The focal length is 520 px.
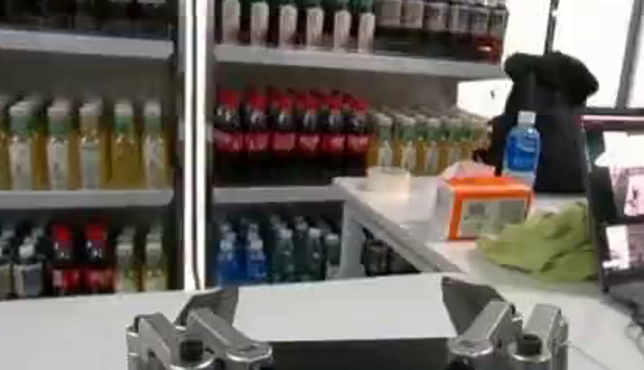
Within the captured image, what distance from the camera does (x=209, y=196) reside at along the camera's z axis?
1231mm

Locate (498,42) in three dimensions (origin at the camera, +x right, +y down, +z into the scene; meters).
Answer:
(0.534, -0.430, 1.545)

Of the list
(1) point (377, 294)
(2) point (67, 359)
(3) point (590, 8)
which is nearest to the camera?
(2) point (67, 359)

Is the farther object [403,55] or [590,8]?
[590,8]

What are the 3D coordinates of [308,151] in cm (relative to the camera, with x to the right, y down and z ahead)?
(-3.6, -9.0, 139.6)

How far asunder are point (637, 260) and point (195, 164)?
34.92 inches

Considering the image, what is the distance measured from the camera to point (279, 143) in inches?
54.02

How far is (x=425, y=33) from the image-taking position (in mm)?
1471

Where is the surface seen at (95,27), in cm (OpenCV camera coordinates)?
(-54.1, -37.7, 123.4)

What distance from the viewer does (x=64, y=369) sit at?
1.426 ft

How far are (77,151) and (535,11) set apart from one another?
1812 mm

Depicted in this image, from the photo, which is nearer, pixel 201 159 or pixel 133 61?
pixel 201 159

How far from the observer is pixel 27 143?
119.5cm

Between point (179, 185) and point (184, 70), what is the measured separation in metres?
0.271

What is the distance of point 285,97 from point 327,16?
24.3cm

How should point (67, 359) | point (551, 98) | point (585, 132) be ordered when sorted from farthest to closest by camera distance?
point (551, 98), point (585, 132), point (67, 359)

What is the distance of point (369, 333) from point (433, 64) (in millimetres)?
1074

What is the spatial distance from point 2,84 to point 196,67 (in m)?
0.691

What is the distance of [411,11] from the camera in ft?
4.690

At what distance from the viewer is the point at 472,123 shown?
1568 mm

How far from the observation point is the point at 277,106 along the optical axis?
1377 millimetres

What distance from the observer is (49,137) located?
3.987 ft

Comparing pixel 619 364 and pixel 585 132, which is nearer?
pixel 619 364
